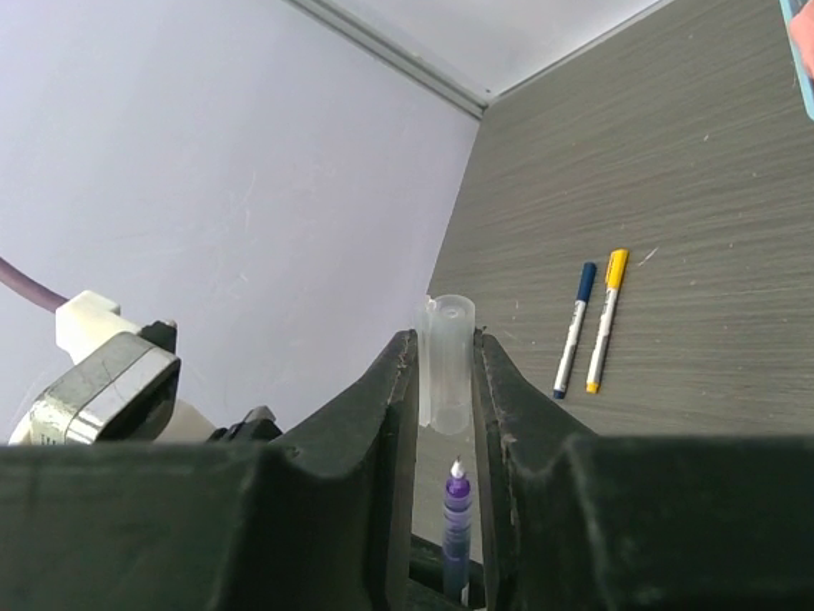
Looking down the gripper's axis, the fingertips are behind the yellow-capped pen @ 618,259 by 27.4 cm.
Lining my fingers up with the yellow-capped pen @ 618,259 takes a sideways move of 16.3 cm right.
Taken left-right from the claw, the blue-ended pen @ 590,268 is located 14.4 cm right.
